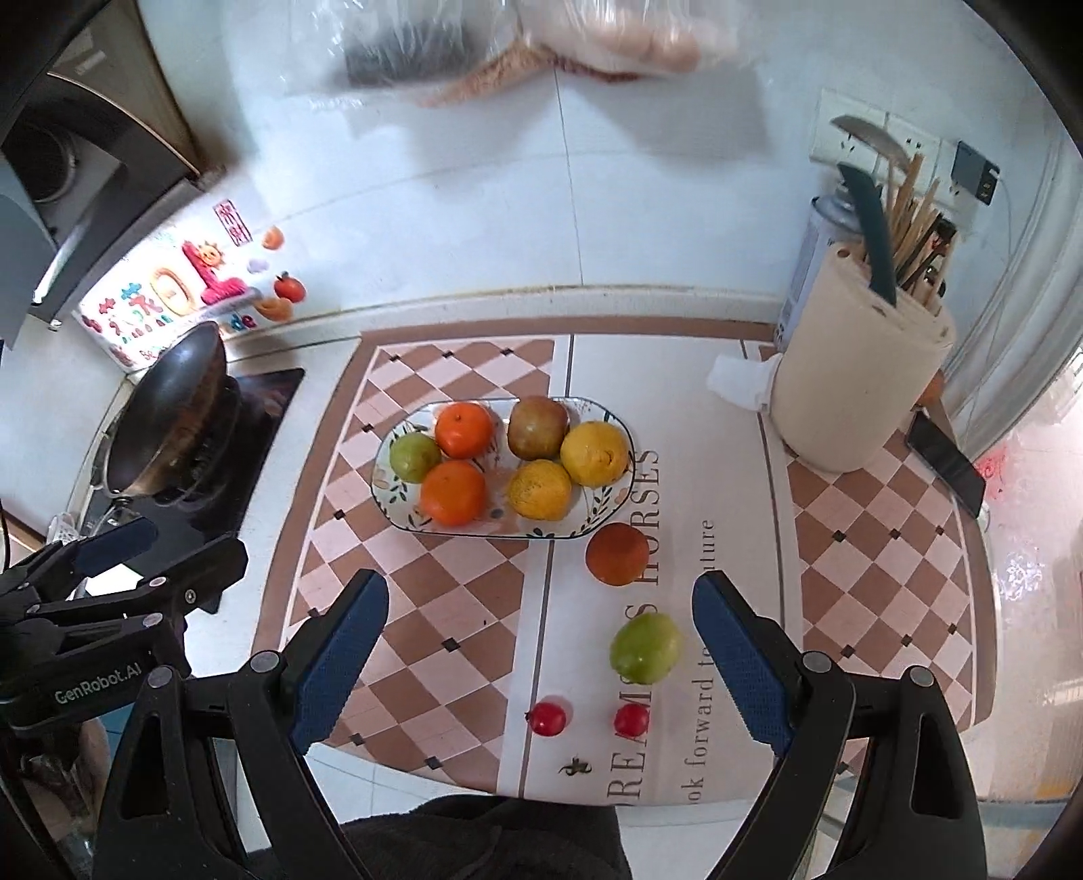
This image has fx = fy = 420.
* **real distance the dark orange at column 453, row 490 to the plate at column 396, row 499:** 91 mm
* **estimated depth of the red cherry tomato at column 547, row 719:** 295 mm
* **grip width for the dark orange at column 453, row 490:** 63 mm
